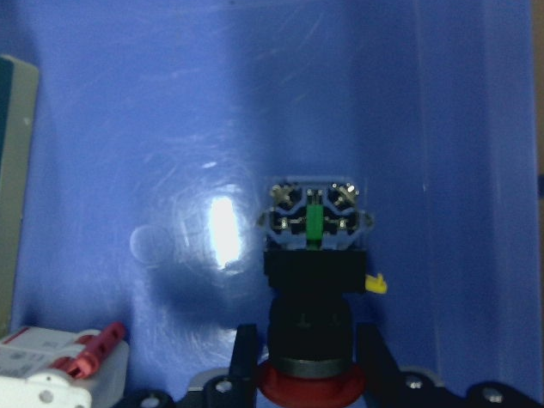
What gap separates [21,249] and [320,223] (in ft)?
0.376

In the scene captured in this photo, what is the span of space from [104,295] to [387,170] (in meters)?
0.120

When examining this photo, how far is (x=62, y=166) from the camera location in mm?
150

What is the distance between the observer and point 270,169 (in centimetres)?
15.2

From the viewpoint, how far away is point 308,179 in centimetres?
15.2

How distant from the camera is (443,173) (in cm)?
14.1

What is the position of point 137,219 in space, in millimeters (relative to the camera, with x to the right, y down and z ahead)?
(-51, 6, 153)

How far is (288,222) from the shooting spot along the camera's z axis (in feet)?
0.434

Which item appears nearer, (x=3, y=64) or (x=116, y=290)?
(x=3, y=64)

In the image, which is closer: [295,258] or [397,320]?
[295,258]

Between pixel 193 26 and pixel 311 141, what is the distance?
0.060 meters

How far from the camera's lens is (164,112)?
0.490 feet

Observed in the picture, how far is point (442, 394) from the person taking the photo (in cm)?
11.0

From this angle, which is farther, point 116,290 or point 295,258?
point 116,290

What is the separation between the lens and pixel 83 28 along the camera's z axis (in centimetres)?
14.5

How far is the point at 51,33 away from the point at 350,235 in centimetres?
12.9

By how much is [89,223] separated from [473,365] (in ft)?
0.502

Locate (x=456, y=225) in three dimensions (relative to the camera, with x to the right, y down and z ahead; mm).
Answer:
(65, 8, 139)

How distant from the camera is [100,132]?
0.149 metres

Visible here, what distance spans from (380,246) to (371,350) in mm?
41

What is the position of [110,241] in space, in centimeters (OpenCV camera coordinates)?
(-6.2, 1.5, 15.4)
